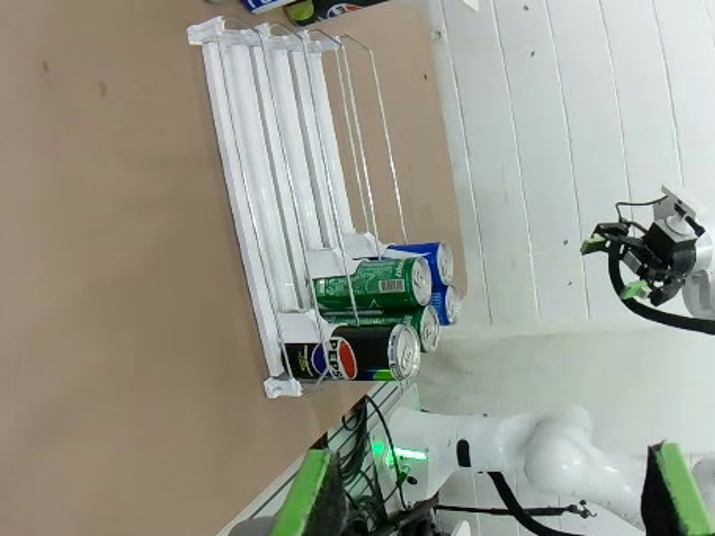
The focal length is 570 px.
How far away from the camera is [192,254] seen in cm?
50.0

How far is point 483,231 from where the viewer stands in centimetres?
206.5

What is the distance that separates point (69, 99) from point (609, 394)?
195.8 cm

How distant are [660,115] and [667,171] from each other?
0.630 feet

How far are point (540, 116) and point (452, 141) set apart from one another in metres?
0.343

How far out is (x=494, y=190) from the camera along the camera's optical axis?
2.004 metres

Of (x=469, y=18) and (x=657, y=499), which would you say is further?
(x=469, y=18)

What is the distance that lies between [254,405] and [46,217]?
0.939 ft

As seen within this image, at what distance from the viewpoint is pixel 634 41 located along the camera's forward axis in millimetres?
1640

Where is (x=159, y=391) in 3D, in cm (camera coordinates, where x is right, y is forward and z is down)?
(-16.8, 45.1, 10.2)

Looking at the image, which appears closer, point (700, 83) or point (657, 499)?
point (657, 499)

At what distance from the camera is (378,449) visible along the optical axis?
104.6 cm

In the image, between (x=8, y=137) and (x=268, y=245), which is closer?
(x=8, y=137)

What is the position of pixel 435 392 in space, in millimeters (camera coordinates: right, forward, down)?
(310, 2249, 505)

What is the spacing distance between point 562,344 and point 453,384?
47.5cm

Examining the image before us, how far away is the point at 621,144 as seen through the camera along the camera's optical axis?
1741mm

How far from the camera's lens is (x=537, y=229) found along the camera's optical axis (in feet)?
6.403

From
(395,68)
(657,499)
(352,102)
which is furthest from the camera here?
(395,68)

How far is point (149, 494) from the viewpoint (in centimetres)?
42.6

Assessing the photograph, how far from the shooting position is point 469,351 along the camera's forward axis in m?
2.148

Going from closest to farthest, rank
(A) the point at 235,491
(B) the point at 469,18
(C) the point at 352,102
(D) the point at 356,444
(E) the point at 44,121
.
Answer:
(E) the point at 44,121
(A) the point at 235,491
(C) the point at 352,102
(D) the point at 356,444
(B) the point at 469,18

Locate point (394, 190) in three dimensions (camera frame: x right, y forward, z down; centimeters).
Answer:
(5.7, 88.2, -12.2)

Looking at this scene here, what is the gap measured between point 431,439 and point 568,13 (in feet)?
4.934
